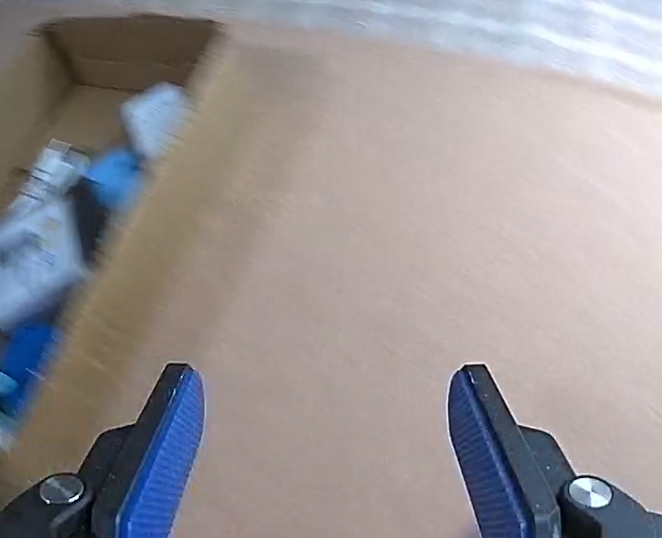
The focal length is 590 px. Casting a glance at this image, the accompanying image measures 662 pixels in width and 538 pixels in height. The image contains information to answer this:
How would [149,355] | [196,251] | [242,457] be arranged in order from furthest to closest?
[196,251]
[149,355]
[242,457]

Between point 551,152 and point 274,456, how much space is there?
0.670 feet

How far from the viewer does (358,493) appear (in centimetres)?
23.5

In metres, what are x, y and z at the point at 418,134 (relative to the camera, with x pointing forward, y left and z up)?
(0.310, -0.048, 0.073)

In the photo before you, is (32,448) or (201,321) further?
(201,321)

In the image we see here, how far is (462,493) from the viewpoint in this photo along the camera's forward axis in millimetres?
227

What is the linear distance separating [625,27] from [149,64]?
1.005 ft

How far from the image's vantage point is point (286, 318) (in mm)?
279

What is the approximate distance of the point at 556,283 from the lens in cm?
25.8

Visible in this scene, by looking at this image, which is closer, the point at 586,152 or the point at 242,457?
the point at 242,457

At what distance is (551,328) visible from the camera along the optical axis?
9.80 inches

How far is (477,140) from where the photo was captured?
0.987 feet

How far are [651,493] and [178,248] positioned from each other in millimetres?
253

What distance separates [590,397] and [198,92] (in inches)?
8.96

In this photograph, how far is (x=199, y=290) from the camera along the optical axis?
295 mm

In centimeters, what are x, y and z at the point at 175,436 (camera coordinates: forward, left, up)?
(9.6, 2.7, -2.9)

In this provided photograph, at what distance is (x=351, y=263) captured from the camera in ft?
0.93
